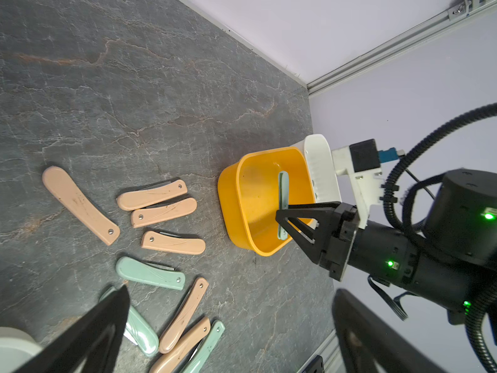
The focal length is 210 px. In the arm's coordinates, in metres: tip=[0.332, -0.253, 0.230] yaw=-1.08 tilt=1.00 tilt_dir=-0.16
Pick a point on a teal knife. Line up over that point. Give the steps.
Teal knife: at (150, 273)
Where the gripper would land: (100, 267)
Error right in the picture ≈ 0.057 m
Error up in the picture ≈ -0.011 m
Picture right, in the arm's axes = (cos(yaw), sin(yaw)) = (cos(-1.08), sin(-1.08)) = (0.471, -0.882)
Picture up, in the arm's axes = (-sin(yaw), cos(yaw)) = (0.882, 0.471)
Move = error right × picture right + error up × picture up = 0.057 × (0.471, -0.882) + (-0.011) × (0.882, 0.471) = (0.017, -0.055) m
New position = tip + move = (0.332, -0.253) + (0.017, -0.055) = (0.349, -0.308) m
Distance to move = √(0.017² + (-0.055)²) = 0.058 m
Lined up already (within 0.02 m)? 0.058 ≥ 0.02, so no
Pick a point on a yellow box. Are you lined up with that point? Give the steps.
Yellow box: at (247, 183)
Where the gripper would land: (100, 267)
Error right in the picture ≈ 0.251 m
Error up in the picture ≈ 0.138 m
Picture right, in the arm's axes = (cos(yaw), sin(yaw)) = (cos(-1.08), sin(-1.08)) = (0.471, -0.882)
Picture up, in the arm's axes = (-sin(yaw), cos(yaw)) = (0.882, 0.471)
Move = error right × picture right + error up × picture up = 0.251 × (0.471, -0.882) + 0.138 × (0.882, 0.471) = (0.240, -0.156) m
New position = tip + move = (0.332, -0.253) + (0.240, -0.156) = (0.572, -0.409) m
Distance to move = √(0.240² + (-0.156)²) = 0.286 m
Lined up (within 0.02 m)? 0.286 ≥ 0.02, so no
